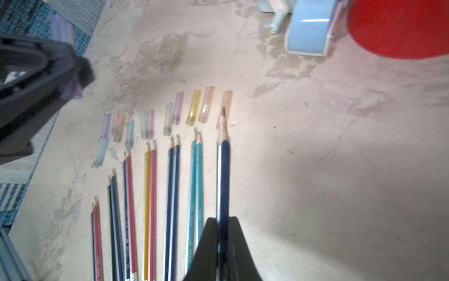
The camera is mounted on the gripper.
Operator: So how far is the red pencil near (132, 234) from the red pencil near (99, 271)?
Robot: About 0.077 m.
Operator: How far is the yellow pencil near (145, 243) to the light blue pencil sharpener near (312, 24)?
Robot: About 0.292 m.
